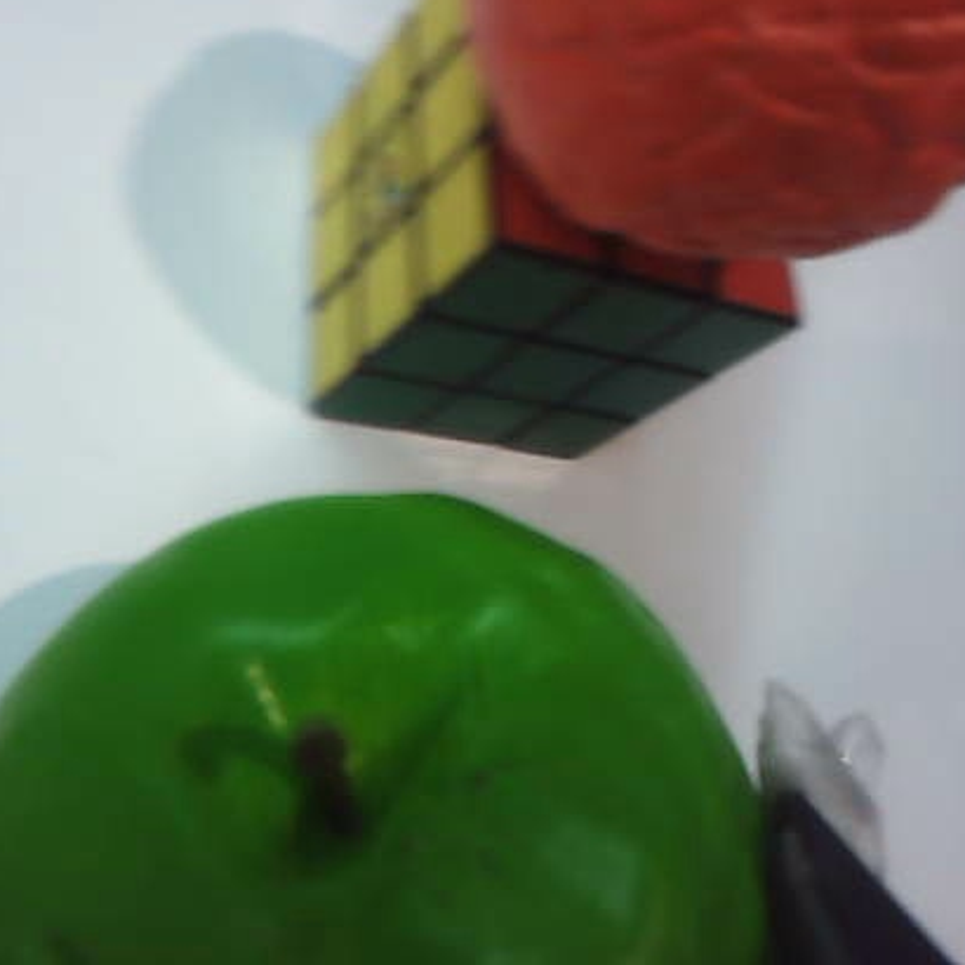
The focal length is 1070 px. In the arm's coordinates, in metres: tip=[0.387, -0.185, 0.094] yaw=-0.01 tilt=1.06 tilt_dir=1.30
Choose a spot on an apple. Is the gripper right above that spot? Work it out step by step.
Apple: at (382, 728)
Going straight down, the gripper lands at: (353, 830)
Error right in the picture ≈ -0.002 m
Error up in the picture ≈ 0.007 m
Picture right, in the arm's axes = (cos(yaw), sin(yaw)) = (cos(-0.01), sin(-0.01)) = (1.000, -0.010)
Picture up, in the arm's axes = (-sin(yaw), cos(yaw)) = (0.010, 1.000)
Move = error right × picture right + error up × picture up = -0.002 × (1.000, -0.010) + 0.007 × (0.010, 1.000) = (-0.002, 0.007) m
Goal = tip + move = (0.387, -0.185) + (-0.002, 0.007) = (0.385, -0.178) m
Distance to move = √((-0.002)² + 0.007²) = 0.007 m
Lined up (within 0.02 m)? 0.007 < 0.02, so yes
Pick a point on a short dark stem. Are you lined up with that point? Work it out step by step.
Short dark stem: at (321, 751)
Going straight down, the gripper lands at: (353, 830)
Error right in the picture ≈ -0.007 m
Error up in the picture ≈ 0.005 m
Picture right, in the arm's axes = (cos(yaw), sin(yaw)) = (cos(-0.01), sin(-0.01)) = (1.000, -0.010)
Picture up, in the arm's axes = (-sin(yaw), cos(yaw)) = (0.010, 1.000)
Move = error right × picture right + error up × picture up = -0.007 × (1.000, -0.010) + 0.005 × (0.010, 1.000) = (-0.007, 0.005) m
Goal = tip + move = (0.387, -0.185) + (-0.007, 0.005) = (0.380, -0.180) m
Distance to move = √((-0.007)² + 0.005²) = 0.009 m
Lined up (within 0.02 m)? 0.009 < 0.02, so yes
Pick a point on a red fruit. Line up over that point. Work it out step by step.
Red fruit: at (754, 45)
Going straight down, the gripper lands at: (353, 830)
Error right in the picture ≈ 0.017 m
Error up in the picture ≈ 0.065 m
Picture right, in the arm's axes = (cos(yaw), sin(yaw)) = (cos(-0.01), sin(-0.01)) = (1.000, -0.010)
Picture up, in the arm's axes = (-sin(yaw), cos(yaw)) = (0.010, 1.000)
Move = error right × picture right + error up × picture up = 0.017 × (1.000, -0.010) + 0.065 × (0.010, 1.000) = (0.018, 0.065) m
Goal = tip + move = (0.387, -0.185) + (0.018, 0.065) = (0.405, -0.120) m
Distance to move = √(0.018² + 0.065²) = 0.067 m
Already lined up (within 0.02 m)? 0.067 ≥ 0.02, so no
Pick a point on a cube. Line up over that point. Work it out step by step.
Cube: at (481, 318)
Going straight down, the gripper lands at: (353, 830)
Error right in the picture ≈ 0.020 m
Error up in the picture ≈ 0.071 m
Picture right, in the arm's axes = (cos(yaw), sin(yaw)) = (cos(-0.01), sin(-0.01)) = (1.000, -0.010)
Picture up, in the arm's axes = (-sin(yaw), cos(yaw)) = (0.010, 1.000)
Move = error right × picture right + error up × picture up = 0.020 × (1.000, -0.010) + 0.071 × (0.010, 1.000) = (0.021, 0.071) m
Goal = tip + move = (0.387, -0.185) + (0.021, 0.071) = (0.408, -0.114) m
Distance to move = √(0.021² + 0.071²) = 0.074 m
Already lined up (within 0.02 m)? 0.074 ≥ 0.02, so no
